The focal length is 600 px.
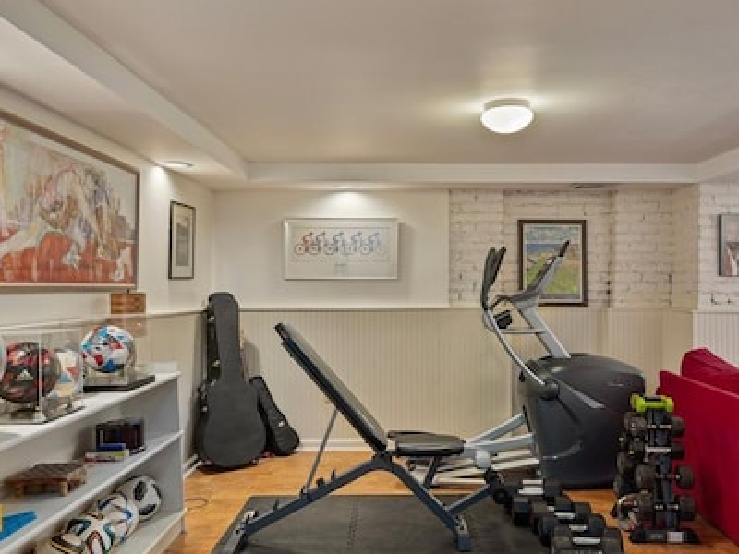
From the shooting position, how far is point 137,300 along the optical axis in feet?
11.2

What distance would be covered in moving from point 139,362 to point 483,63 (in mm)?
2526

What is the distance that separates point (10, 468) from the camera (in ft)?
8.00

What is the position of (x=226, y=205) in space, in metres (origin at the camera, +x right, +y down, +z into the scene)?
(-1.21, -0.61, 5.22)

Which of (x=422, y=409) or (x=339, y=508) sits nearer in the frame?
(x=339, y=508)

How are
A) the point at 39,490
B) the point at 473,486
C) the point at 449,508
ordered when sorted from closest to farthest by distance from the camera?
the point at 39,490 → the point at 449,508 → the point at 473,486

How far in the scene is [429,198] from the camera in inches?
200

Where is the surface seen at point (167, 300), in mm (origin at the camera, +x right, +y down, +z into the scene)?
(-1370, 160, 4187)

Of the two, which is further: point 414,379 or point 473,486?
point 414,379

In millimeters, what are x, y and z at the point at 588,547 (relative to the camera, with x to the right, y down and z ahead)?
(1028, 1267, 2722)

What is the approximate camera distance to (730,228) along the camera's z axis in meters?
4.40

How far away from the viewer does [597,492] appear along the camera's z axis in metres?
3.84

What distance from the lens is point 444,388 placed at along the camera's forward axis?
16.3ft

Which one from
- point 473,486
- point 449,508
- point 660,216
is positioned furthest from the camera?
point 660,216

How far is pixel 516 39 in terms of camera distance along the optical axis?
2.29 m

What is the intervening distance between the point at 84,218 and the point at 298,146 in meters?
1.51

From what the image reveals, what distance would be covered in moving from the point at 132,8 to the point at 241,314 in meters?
3.26

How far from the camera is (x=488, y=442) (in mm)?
4012

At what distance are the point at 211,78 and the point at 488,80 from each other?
1265mm

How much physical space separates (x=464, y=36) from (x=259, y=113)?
4.73ft

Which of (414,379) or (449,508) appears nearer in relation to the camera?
(449,508)

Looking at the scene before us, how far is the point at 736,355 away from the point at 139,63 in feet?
14.4

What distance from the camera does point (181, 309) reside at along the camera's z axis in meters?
4.41
